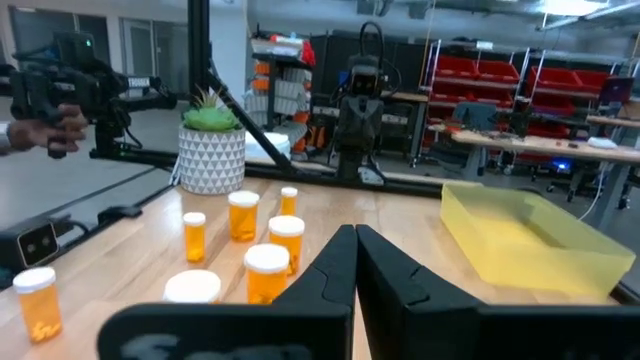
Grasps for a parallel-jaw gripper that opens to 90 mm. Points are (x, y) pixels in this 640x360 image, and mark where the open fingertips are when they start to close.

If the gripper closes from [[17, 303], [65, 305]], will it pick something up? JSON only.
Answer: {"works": true}

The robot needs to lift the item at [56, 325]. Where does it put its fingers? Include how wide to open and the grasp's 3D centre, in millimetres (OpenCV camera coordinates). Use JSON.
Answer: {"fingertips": [[0, 318], [74, 294]], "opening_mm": 48, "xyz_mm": [-245, 109, 280]}

